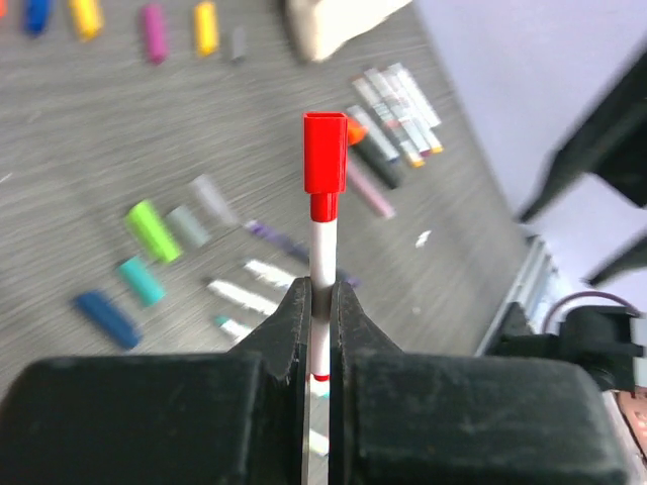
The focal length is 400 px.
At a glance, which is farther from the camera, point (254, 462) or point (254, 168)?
point (254, 168)

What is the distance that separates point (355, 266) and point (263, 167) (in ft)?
0.413

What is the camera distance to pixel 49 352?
0.676 ft

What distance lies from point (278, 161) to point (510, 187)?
0.533 m

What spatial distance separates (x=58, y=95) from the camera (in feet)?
0.793

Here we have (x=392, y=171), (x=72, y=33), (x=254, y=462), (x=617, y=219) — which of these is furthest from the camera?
(x=617, y=219)

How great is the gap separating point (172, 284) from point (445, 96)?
0.526 metres

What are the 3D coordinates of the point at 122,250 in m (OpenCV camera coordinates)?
(-0.124, 0.004, 0.244)

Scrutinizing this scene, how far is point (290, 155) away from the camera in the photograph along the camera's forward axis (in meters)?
0.360

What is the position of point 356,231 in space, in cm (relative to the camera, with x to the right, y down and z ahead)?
(3.2, -1.2, 39.3)

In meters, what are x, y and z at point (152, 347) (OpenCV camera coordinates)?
(-0.105, 0.063, 0.240)

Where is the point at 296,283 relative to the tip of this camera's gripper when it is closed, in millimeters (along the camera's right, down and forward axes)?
(-7, -3, -10)

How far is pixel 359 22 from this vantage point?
0.445 metres

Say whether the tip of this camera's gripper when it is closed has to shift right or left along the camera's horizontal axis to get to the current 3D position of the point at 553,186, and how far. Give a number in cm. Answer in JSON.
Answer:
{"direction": "right", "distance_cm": 11.7}

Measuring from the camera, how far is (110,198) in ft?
0.809

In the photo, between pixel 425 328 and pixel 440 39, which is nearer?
pixel 425 328

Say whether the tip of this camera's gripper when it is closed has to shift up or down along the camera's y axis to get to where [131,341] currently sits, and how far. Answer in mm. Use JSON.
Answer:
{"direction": "down", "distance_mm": 39}

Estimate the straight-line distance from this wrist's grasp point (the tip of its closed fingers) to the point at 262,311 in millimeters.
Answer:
153

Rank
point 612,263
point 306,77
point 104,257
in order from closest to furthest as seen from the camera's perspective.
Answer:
point 612,263, point 104,257, point 306,77

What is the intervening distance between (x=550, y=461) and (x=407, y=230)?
1.412ft

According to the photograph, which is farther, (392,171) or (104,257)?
(392,171)

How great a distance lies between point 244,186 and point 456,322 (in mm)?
303

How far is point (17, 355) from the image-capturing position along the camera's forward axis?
197 millimetres

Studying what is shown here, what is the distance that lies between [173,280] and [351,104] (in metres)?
0.287

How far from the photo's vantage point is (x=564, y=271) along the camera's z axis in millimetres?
734

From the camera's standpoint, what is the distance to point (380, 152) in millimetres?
435

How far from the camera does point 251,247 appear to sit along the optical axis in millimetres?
307
